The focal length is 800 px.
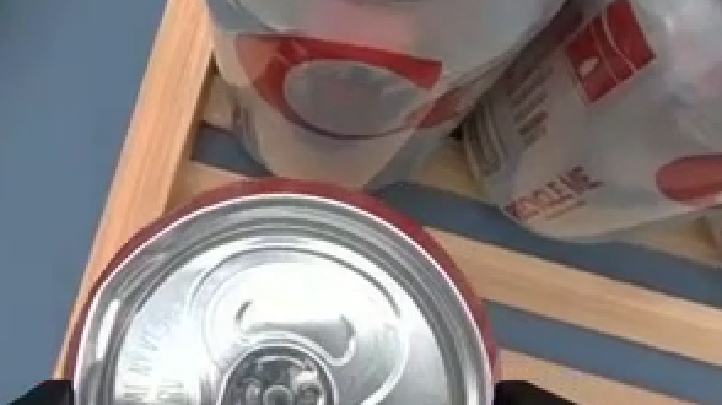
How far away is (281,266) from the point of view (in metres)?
0.106

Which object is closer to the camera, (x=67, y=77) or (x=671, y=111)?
(x=671, y=111)

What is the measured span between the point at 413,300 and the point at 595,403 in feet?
0.497

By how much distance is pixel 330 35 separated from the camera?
12.9 cm

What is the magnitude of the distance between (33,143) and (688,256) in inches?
7.84

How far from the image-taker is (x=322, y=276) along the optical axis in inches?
4.19

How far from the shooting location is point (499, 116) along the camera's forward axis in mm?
201

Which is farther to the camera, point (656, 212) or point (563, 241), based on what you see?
point (563, 241)

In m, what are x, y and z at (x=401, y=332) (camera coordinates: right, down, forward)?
(0.005, 0.017, 0.106)

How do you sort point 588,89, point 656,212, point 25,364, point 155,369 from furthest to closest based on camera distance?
point 25,364, point 656,212, point 588,89, point 155,369

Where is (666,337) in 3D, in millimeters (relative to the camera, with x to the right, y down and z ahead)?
(86, 40, 244)

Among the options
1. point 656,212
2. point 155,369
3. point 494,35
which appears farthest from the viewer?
point 656,212

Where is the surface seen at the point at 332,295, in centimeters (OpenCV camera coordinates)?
(-0.4, 1.2, 10.6)

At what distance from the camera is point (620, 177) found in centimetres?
17.1

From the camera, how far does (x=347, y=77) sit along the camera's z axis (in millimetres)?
140

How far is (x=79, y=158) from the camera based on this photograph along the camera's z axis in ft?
0.785

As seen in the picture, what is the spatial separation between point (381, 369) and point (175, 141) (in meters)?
0.141

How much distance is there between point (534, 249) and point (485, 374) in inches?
5.65

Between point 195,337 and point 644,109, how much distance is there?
3.40 inches

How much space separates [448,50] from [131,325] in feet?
0.213

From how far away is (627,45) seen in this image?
0.455ft

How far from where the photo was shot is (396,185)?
0.244 m
